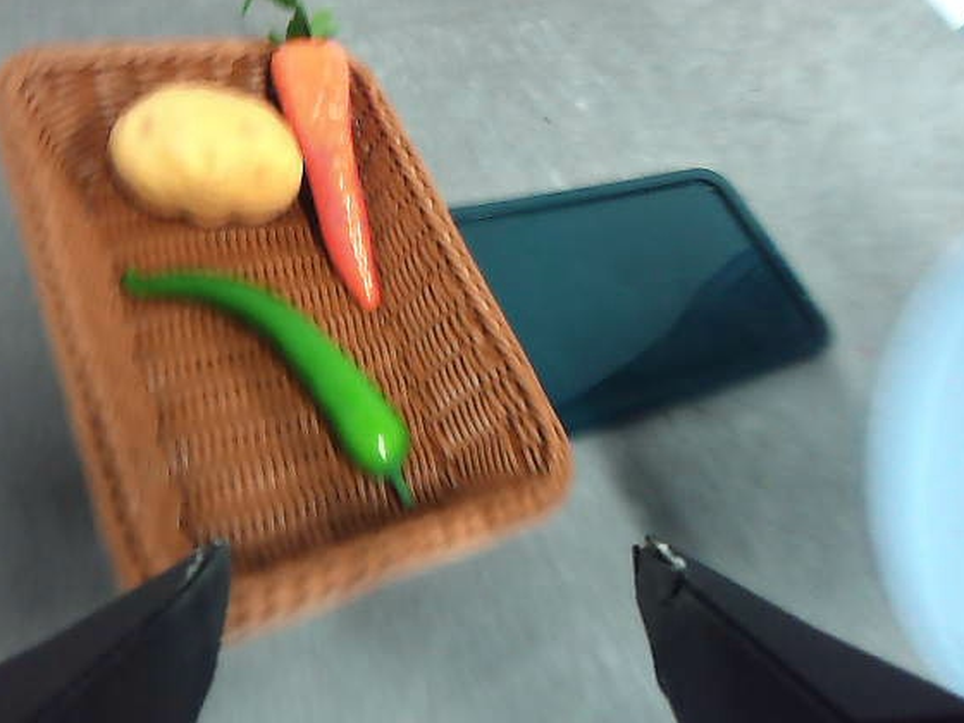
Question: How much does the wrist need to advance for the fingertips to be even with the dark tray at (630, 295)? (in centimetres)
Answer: 37.5cm

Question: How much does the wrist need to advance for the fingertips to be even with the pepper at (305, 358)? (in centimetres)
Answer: 23.7cm

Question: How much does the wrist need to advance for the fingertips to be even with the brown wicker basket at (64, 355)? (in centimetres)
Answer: 18.1cm

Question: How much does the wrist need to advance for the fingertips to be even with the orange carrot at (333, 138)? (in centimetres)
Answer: 31.8cm

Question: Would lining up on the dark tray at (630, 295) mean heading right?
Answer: Yes

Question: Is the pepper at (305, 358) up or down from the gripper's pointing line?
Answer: Down

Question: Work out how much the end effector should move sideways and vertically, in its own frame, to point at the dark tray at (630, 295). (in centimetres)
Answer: Right: 12.3cm, then down: 3.5cm

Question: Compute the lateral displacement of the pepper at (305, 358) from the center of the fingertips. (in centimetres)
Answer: Left: 6.1cm

